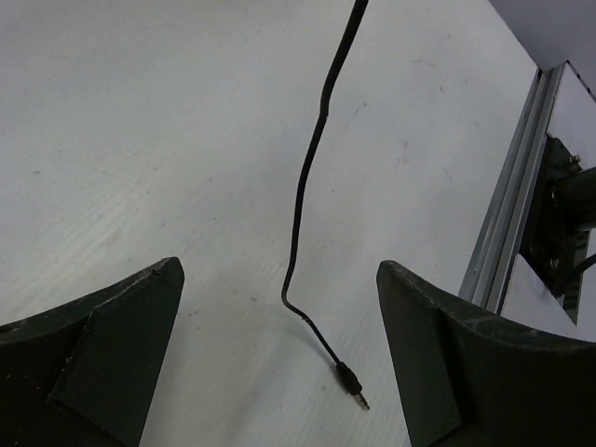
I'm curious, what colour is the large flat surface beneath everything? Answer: It is a pale greyish white.
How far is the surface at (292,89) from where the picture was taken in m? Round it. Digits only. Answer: 0.26
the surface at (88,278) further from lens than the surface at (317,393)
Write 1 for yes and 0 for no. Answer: 0
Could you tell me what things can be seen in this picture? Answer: A cable with a slim metal-tipped plug, a pale flat surface, two dark gripper fingers and a metal rail at the right.
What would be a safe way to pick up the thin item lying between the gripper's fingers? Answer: Grip it gently, without yanking
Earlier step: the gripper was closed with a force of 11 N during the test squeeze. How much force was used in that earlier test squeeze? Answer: 11 N
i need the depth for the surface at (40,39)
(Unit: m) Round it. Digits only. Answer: 0.18
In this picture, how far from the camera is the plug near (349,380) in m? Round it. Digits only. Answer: 0.21
